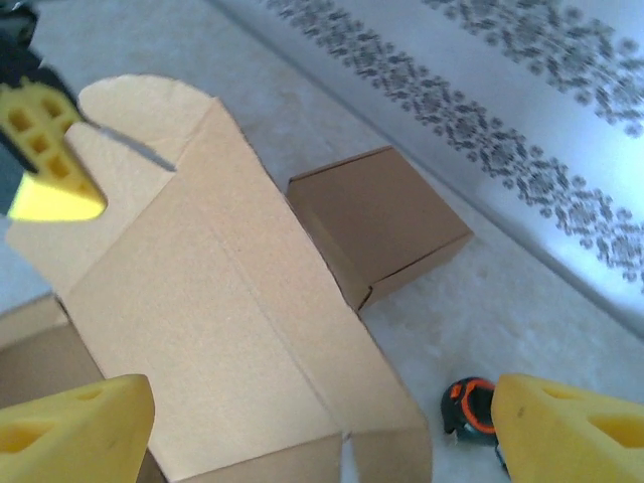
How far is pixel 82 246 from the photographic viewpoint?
0.226 meters

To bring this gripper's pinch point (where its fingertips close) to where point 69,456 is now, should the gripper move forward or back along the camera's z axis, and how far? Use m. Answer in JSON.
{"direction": "back", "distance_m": 0.029}

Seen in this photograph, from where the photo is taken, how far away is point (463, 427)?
0.339m

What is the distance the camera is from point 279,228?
0.533ft

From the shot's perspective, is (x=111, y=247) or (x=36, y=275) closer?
(x=111, y=247)

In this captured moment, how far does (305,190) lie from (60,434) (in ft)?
1.217

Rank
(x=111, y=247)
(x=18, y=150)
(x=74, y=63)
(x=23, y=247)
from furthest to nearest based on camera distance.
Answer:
1. (x=74, y=63)
2. (x=23, y=247)
3. (x=111, y=247)
4. (x=18, y=150)

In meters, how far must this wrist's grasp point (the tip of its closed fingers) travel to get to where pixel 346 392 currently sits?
0.082

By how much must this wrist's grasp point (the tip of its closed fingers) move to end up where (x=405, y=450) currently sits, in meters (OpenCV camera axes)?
(0.033, 0.049, 0.069)

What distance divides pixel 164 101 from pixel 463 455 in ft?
1.210

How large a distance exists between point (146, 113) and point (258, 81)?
48.0 cm

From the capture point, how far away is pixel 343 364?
0.167 m

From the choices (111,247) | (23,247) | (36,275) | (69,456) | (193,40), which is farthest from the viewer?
(193,40)

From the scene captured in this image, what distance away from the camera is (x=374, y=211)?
42.8 centimetres

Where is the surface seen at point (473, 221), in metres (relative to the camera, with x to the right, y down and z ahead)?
(0.202, -0.032, 0.527)

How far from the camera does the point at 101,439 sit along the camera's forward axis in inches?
2.88

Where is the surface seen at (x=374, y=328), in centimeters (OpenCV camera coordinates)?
(5.4, 8.5, 40.6)

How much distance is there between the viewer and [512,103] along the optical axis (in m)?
0.467

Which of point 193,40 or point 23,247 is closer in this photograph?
point 23,247

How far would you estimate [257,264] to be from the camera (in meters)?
0.174

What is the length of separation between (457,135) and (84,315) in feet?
1.580

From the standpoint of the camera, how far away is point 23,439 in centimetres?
7.1

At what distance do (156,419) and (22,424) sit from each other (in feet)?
0.657

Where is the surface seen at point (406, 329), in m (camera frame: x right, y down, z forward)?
(0.087, 0.087, 0.413)

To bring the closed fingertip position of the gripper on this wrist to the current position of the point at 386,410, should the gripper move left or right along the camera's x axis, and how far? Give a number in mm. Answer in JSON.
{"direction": "right", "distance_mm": 26}

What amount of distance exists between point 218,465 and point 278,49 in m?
0.630

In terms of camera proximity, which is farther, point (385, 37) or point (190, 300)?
point (385, 37)
